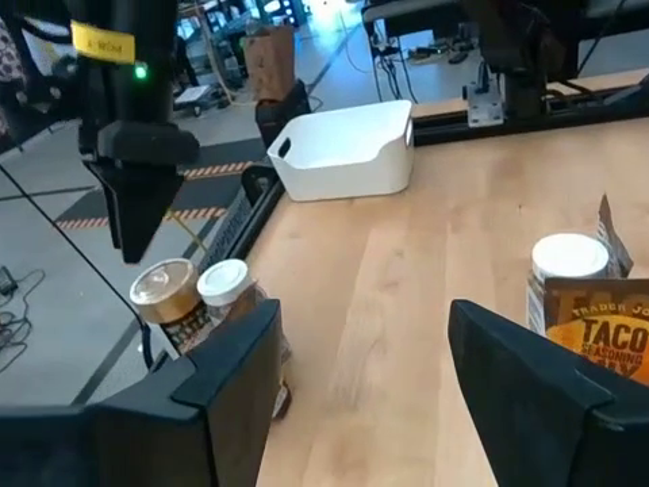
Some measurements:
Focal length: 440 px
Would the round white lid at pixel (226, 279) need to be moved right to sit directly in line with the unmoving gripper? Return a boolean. true
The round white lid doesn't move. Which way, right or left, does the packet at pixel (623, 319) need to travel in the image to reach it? left
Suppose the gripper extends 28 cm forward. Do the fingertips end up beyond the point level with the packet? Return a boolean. true
